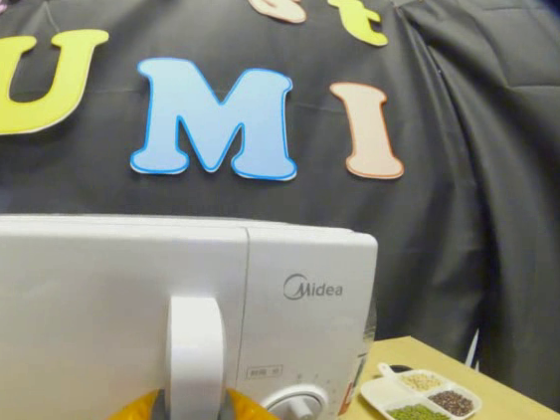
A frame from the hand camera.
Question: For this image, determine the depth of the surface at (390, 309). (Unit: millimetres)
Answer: Roughly 767 millimetres.

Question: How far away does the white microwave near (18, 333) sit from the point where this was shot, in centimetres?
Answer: Roughly 10.2 centimetres.

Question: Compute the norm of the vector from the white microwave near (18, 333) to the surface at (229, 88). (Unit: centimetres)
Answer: Roughly 71.9 centimetres.

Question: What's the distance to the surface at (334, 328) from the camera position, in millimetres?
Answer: Roughly 160 millimetres.

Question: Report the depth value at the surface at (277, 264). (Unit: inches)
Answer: Roughly 5.8 inches.

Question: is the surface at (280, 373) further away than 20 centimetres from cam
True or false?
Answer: False.

